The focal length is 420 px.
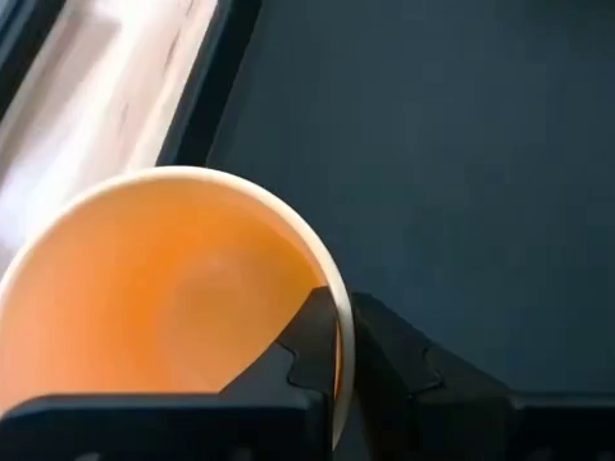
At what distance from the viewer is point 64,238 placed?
111 millimetres

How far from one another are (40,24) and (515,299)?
0.357 meters

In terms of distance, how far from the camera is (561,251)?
0.242 meters

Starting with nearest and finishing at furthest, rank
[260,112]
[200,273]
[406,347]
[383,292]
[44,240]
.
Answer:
[406,347] < [44,240] < [200,273] < [383,292] < [260,112]

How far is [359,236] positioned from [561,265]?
11.8cm

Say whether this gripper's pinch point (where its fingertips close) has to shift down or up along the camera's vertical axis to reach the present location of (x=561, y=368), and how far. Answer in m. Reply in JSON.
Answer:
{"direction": "down", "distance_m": 0.056}

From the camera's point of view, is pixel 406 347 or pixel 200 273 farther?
pixel 200 273

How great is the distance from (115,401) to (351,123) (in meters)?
0.249

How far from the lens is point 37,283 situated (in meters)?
0.110

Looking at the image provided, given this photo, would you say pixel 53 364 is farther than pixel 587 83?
No

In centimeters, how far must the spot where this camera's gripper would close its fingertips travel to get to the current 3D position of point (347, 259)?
13.7

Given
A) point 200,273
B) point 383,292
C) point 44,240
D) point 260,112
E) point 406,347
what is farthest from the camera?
point 260,112

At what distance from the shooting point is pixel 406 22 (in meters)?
0.280

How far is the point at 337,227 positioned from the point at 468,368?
0.186m

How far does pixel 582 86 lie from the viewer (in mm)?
264

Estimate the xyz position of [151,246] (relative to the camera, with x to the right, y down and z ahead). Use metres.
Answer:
(-0.048, 0.005, 0.128)

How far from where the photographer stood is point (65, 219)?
0.354 feet

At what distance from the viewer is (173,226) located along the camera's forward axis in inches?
4.91

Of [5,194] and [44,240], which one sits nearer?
[44,240]

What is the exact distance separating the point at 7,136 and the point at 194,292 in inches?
8.88

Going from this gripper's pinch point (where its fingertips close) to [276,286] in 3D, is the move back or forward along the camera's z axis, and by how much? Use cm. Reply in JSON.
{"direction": "forward", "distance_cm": 2.8}

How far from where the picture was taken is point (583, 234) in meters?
0.244

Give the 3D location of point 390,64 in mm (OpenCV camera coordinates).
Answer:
(54, -109, 273)

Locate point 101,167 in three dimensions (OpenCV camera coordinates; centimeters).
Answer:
(-13.3, -4.1, 26.6)

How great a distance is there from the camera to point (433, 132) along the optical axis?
261 mm

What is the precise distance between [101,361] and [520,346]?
21.2cm

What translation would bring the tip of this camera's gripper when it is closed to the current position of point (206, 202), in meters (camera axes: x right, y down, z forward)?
(-0.037, -0.028, 0.007)
